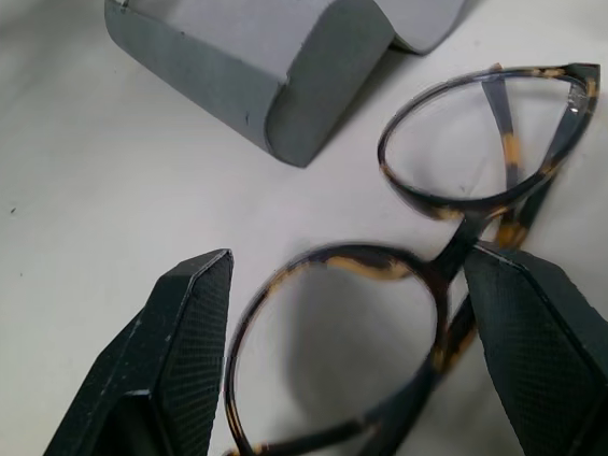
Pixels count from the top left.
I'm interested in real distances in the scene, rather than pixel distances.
The distance from the spot at (365, 104) to the spot at (441, 142) is 3.6cm.
The depth of the spot at (581, 185) is 11.2cm.
Relative to the camera, the spot at (441, 142) sits at a depth of 13.5cm.
